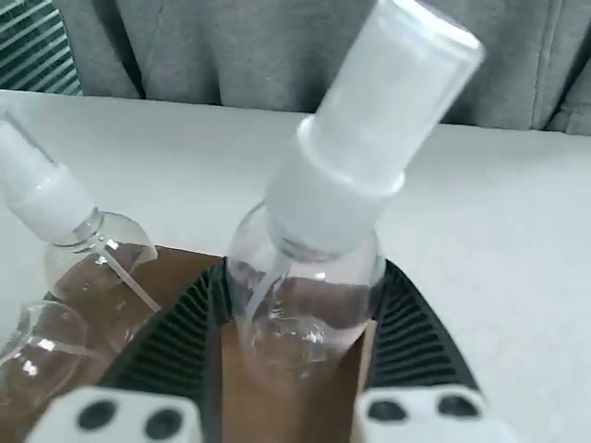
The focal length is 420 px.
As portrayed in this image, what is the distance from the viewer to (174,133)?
1.252 feet

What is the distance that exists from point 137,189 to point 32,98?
22.2 centimetres

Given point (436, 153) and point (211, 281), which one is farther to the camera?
point (436, 153)

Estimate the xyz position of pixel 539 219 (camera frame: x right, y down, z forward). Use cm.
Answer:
(16.1, -0.2, 28.6)

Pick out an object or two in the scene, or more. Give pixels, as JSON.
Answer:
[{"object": "held bottle", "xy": [304, 277]}]

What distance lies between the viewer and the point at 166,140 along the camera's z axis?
1.226 ft

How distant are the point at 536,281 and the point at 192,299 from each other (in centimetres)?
22.1

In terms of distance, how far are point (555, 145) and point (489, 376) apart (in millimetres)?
216

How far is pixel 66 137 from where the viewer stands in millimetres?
385

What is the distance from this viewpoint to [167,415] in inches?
2.85

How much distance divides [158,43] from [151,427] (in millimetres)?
359

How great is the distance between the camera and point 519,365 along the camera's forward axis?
218 millimetres

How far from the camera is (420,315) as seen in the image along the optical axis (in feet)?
0.341

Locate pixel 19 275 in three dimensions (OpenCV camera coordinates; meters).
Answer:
(-0.185, 0.035, 0.272)

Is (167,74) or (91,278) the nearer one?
(91,278)

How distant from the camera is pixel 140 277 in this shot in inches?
7.45

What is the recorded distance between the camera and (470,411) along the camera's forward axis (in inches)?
2.91

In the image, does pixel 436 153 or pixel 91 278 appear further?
pixel 436 153
